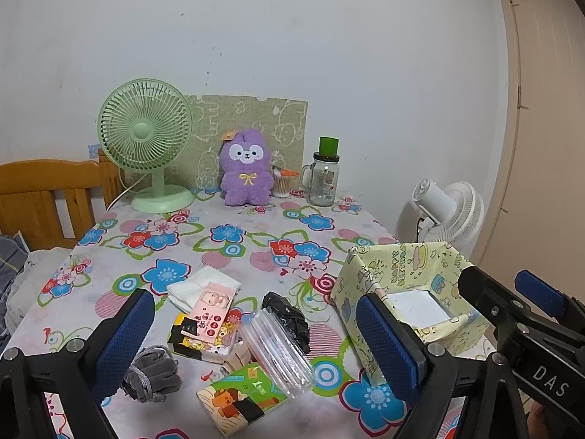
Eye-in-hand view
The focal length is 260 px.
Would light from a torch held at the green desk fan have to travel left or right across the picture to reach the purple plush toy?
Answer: right
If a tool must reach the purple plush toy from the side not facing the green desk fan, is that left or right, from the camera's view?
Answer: right
